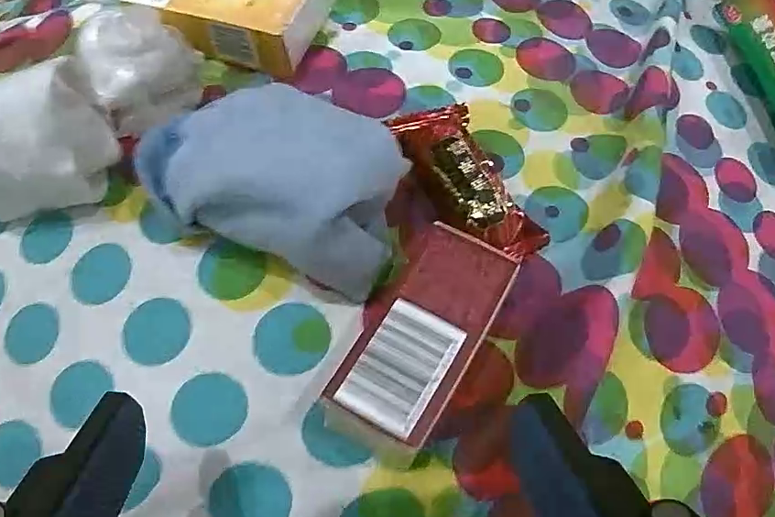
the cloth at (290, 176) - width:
5.1 cm
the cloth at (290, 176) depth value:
15.9 cm
